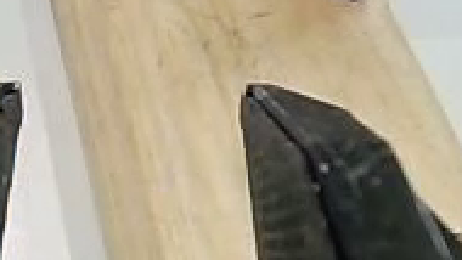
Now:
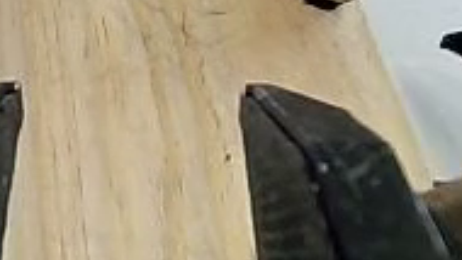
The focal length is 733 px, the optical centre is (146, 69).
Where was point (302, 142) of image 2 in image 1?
on the gripper
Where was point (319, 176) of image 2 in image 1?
on the gripper
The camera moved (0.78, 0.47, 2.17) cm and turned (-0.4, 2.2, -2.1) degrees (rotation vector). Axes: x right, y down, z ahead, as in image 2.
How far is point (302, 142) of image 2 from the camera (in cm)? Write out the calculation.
In image 1: it moves with the camera, so can't triangulate
Depth by eye ≈ 7.2 cm
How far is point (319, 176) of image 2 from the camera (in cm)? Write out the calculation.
In image 1: it moves with the camera, so can't triangulate
Depth by eye ≈ 6.8 cm
